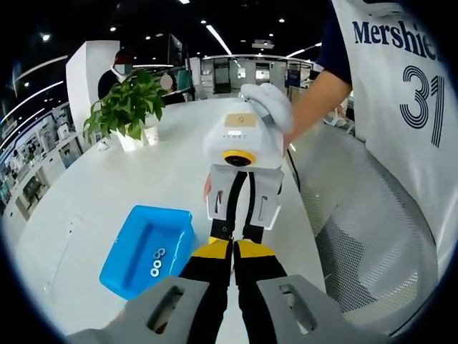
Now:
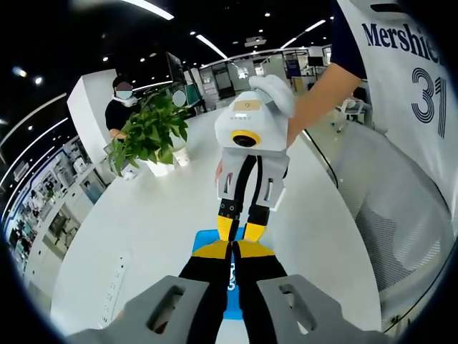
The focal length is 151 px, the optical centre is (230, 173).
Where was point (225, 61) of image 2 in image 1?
[228, 57]
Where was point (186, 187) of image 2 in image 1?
[146, 164]
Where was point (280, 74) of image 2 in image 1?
[279, 83]
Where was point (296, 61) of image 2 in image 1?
[298, 72]
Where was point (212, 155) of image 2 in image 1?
[182, 139]
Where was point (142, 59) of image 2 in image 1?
[148, 37]
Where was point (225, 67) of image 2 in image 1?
[227, 62]
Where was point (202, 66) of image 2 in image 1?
[205, 57]
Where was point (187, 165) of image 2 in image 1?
[155, 145]
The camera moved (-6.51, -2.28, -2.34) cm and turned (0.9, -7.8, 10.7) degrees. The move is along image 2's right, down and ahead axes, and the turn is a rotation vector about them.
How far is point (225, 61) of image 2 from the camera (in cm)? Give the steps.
Match in image 1: (228, 57)
Lens distortion: too large to triangulate
Depth ≈ 470.8 cm
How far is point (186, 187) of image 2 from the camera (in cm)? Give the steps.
Match in image 1: (146, 164)
Lens distortion: too large to triangulate
Depth ≈ 51.7 cm
